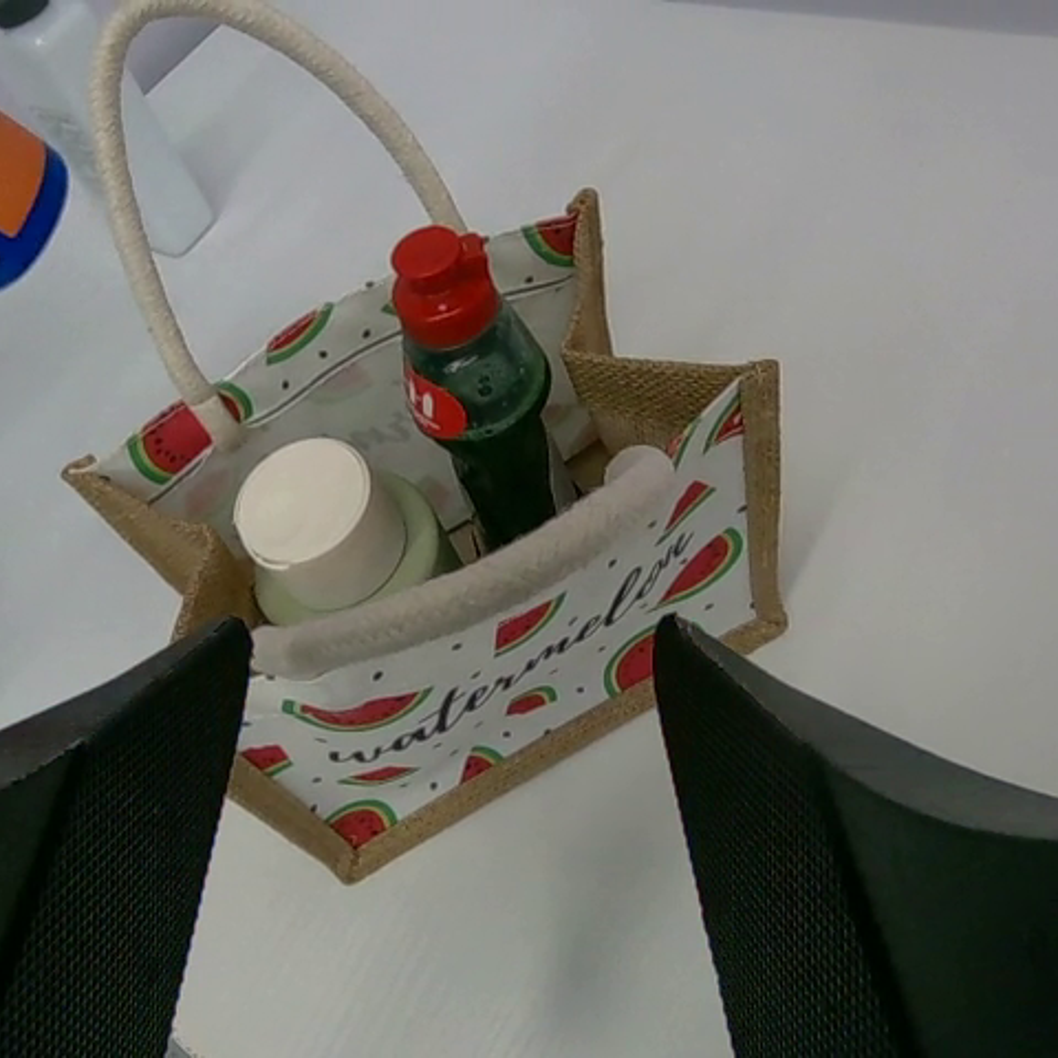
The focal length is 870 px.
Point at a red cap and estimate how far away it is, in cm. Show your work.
Location: (441, 296)
Edges: (441, 227), (447, 346)
Apparent span = √((447 − 441)² + (346 − 227)²) = 119 px
Actual span ≈ 3.3 cm
Distance = focal length × actual span / apparent span = 870 × 3.3 / 119 = 24.1 cm
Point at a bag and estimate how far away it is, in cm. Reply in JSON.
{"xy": [408, 706], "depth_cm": 26.7}
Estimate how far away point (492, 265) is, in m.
0.318
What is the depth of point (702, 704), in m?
0.125
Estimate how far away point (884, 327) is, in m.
0.421
